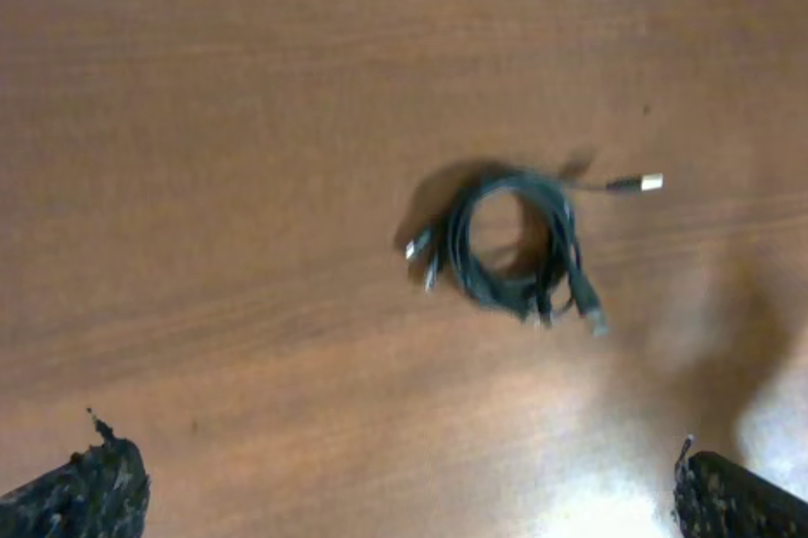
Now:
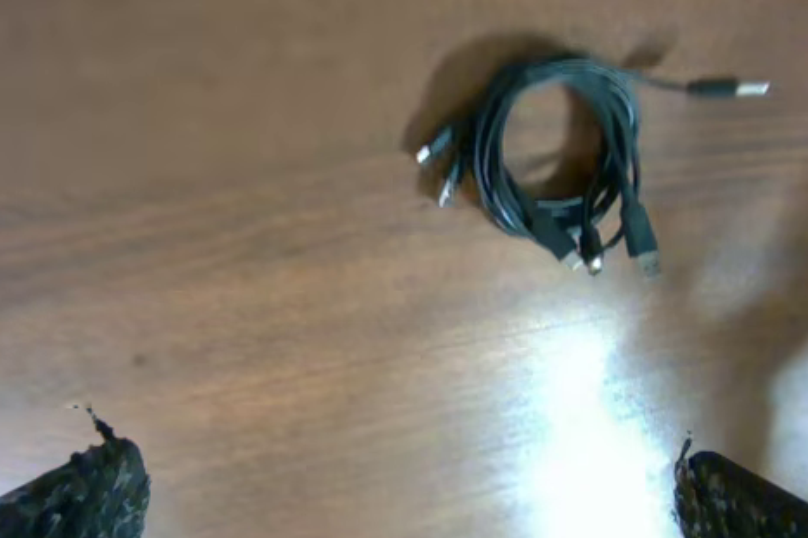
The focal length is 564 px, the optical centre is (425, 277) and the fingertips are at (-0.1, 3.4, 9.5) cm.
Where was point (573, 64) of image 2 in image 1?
[517, 178]
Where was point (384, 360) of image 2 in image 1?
[392, 420]
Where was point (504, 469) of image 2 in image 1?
[504, 518]
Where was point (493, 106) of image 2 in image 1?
[459, 209]
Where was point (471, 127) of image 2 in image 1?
[444, 226]
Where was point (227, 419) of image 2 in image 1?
[264, 476]
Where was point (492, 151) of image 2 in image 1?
[461, 241]
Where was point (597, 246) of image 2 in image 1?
[550, 308]
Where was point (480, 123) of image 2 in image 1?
[450, 222]
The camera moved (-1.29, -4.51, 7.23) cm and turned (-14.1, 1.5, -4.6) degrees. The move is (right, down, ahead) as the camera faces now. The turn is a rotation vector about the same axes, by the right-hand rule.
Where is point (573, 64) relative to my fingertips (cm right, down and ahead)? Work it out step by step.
In image 1: (517, 178)
Lens distortion: small
Corrected for the turn = (517, 178) rotated by (14.1, -1.5, 4.6) degrees = (522, 34)
Parallax in x = 522 - 573 = -51 px
Pixels from centre = 522 - 425 = 97 px
Depth = (focal length * move right - pixels from centre * move ahead) / parallax = (564 * (-1.29) - 97 * 7.23) / (-51) = (-727.56 - 701.31) / (-51) = -1428.87 / (-51) = 28.0 cm
Right of the camera = (x - centre x) * depth / focal length = (573 - 425) * 28.0 / 564 = 7.3 cm
Down from the camera = (y - centre y) * depth / focal length = (64 - 277) * 28.0 / 564 = -10.6 cm
Offset = (right, down, depth) - fingertips = (7.3, -10.6, 28.0) - (-0.1, 3.4, 9.5) = (7.4, -14.0, 18.5) cm
Between the fingers? no
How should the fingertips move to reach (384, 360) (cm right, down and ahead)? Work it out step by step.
In image 1: (392, 420)
Lens distortion: small
Corrected for the turn = (392, 420) rotated by (14.1, -1.5, 4.6) degrees = (373, 275)
Parallax in y = 275 - 360 = -85 px
Pixels from centre = 275 - 277 = -2 px
Depth = (focal length * move down - pixels from centre * move ahead) / parallax = (564 * (-4.51) - (-2) * 7.23) / (-85) = (-2543.64 - (-14.46)) / (-85) = -2529.18 / (-85) = 29.8 cm
Right of the camera = (x - centre x) * depth / focal length = (384 - 425) * 29.8 / 564 = -2.2 cm
Down from the camera = (y - centre y) * depth / focal length = (360 - 277) * 29.8 / 564 = 4.4 cm
Offset = (right, down, depth) - fingertips = (-2.2, 4.4, 29.8) - (-0.1, 3.4, 9.5) = (-2.1, 1.0, 20.3) cm
Between the fingers? no
